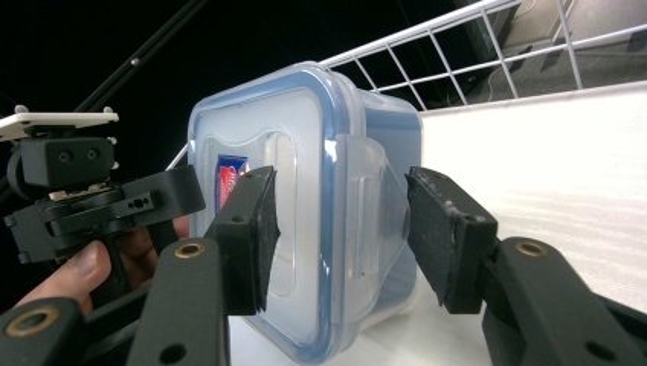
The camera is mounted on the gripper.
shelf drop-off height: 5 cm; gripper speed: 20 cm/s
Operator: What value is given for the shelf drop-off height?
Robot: The shelf drop-off height is 5 cm.
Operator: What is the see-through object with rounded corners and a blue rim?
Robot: A plastic container with a lid
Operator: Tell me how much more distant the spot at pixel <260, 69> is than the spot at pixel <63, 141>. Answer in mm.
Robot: 1091mm
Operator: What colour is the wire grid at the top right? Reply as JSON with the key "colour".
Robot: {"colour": "white"}
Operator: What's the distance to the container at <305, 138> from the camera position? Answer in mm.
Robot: 93mm
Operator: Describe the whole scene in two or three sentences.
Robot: A clear plastic container with a blue-edged lid sits tilted between two black gripper jaws on a white surface. A white wire rack runs behind it, and part of a person's hand is visible at the left beside a black mechanical part. The background at the upper left is very dark.
